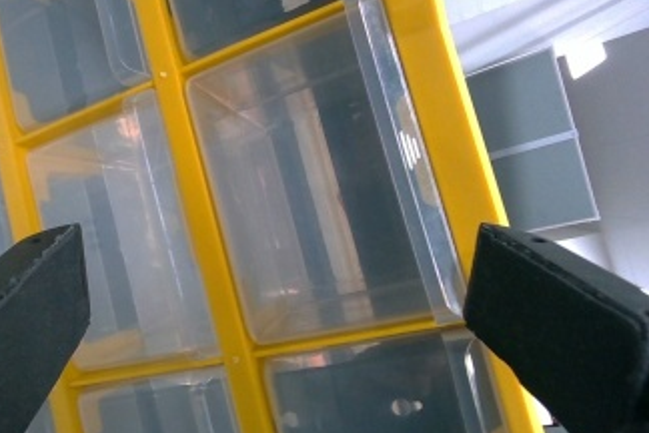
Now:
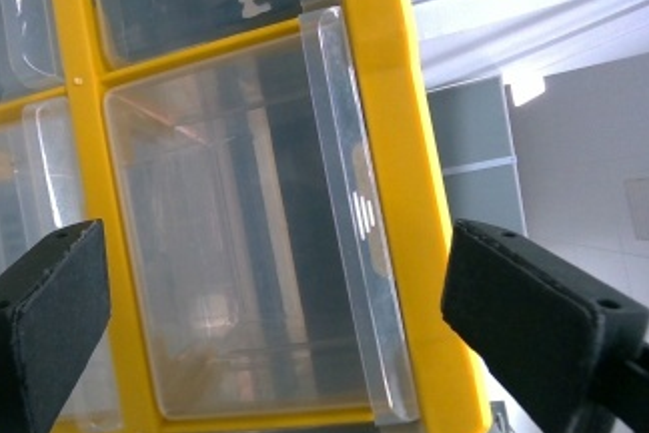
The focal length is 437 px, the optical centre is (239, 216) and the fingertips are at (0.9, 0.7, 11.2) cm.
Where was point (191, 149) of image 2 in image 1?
[252, 131]
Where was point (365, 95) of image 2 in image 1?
[403, 53]
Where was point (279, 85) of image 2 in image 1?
[319, 67]
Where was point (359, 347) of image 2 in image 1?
[415, 258]
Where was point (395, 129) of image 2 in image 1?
[432, 77]
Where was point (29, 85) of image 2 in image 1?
[124, 82]
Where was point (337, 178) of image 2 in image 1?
[385, 121]
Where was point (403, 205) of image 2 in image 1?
[445, 139]
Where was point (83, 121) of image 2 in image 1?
[170, 107]
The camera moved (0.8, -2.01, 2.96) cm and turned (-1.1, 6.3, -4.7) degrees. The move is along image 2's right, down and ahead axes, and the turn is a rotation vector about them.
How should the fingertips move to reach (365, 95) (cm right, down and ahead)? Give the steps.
Same point in image 1: (403, 53)
Lens distortion: small
Corrected for the turn = (403, 53) rotated by (1.1, -6.3, 4.7) degrees = (364, 61)
Parallax in y = 61 - 95 = -34 px
Pixels from centre = 61 - 216 = -155 px
Depth = (focal length · move down - pixels from centre · move ahead) / parallax = (437 · (-2.01) - (-155) · 2.96) / (-34) = (-878.37 - (-458.8)) / (-34) = -419.57 / (-34) = 12.3 cm
Right of the camera = (x - centre x) · depth / focal length = (365 - 239) · 12.3 / 437 = 3.5 cm
Down from the camera = (y - centre y) · depth / focal length = (95 - 216) · 12.3 / 437 = -3.4 cm
Offset = (right, down, depth) - fingertips = (3.5, -3.4, 12.3) - (0.9, 0.7, 11.2) = (2.6, -4.1, 1.1) cm
Is that point where the fingertips would close? no
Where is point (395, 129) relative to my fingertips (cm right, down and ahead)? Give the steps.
Same point in image 1: (432, 77)
Lens distortion: small
Corrected for the turn = (432, 77) rotated by (1.1, -6.3, 4.7) degrees = (388, 88)
Parallax in y = 88 - 129 = -41 px
Pixels from centre = 88 - 216 = -128 px
Depth = (focal length · move down - pixels from centre · move ahead) / parallax = (437 · (-2.01) - (-128) · 2.96) / (-41) = (-878.37 - (-378.88)) / (-41) = -499.49 / (-41) = 12.2 cm
Right of the camera = (x - centre x) · depth / focal length = (395 - 239) · 12.2 / 437 = 4.4 cm
Down from the camera = (y - centre y) · depth / focal length = (129 - 216) · 12.2 / 437 = -2.4 cm
Offset = (right, down, depth) - fingertips = (4.4, -2.4, 12.2) - (0.9, 0.7, 11.2) = (3.5, -3.1, 1.0) cm
Is that point where the fingertips would close? no
